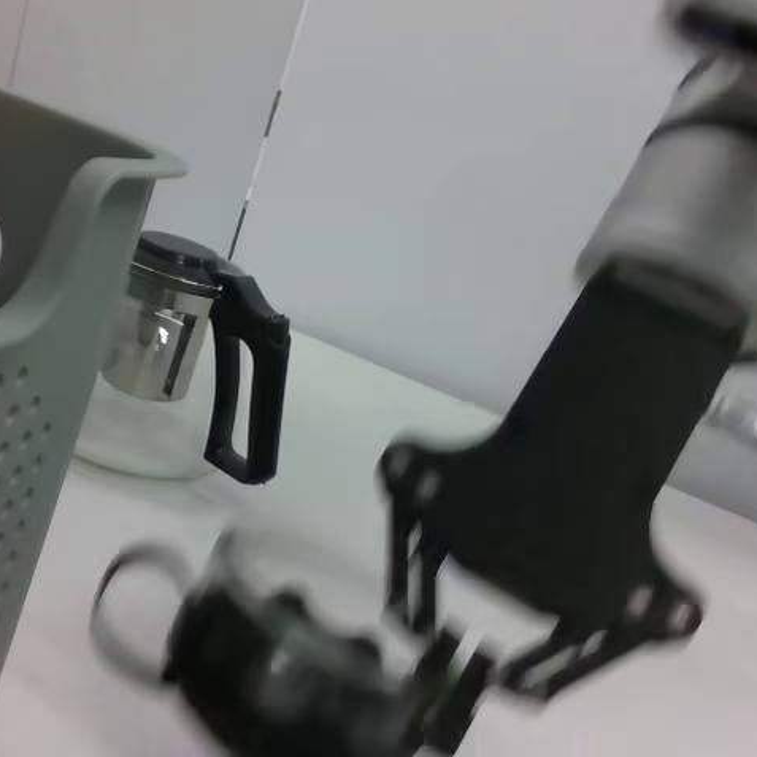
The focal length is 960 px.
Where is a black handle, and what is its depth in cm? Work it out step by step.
Position in the image: (245, 319)
Opposite edges: (245, 483), (250, 278)
Size in pixels = √((250 − 245)² + (483 − 278)²) = 205 px
Real size ≈ 10.8 cm
Depth = focal length × real size / size in pixels = 960 × 10.8 / 205 = 50.6 cm
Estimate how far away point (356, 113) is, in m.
0.873
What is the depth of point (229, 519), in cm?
50.9
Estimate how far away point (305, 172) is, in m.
0.902
